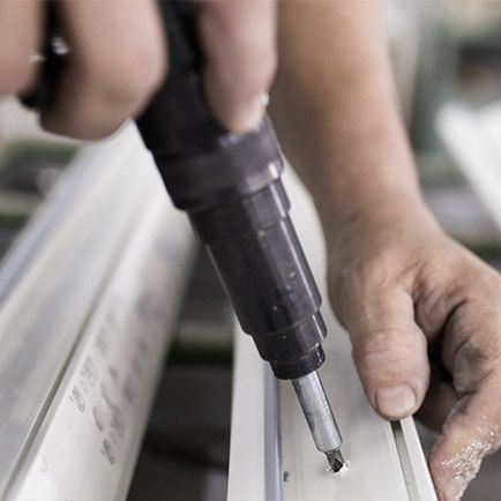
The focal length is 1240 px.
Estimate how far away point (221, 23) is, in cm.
39.2
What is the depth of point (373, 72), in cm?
66.1
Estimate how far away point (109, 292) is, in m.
0.616
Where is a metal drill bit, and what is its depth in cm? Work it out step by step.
Location: (320, 418)
Edge pixels: (305, 375), (338, 470)
Apparent size = √((338 − 305)² + (470 − 375)²) = 101 px
Real size ≈ 3.9 cm
Depth = focal length × real size ÷ apparent size = 1240 × 3.9 ÷ 101 = 47.9 cm
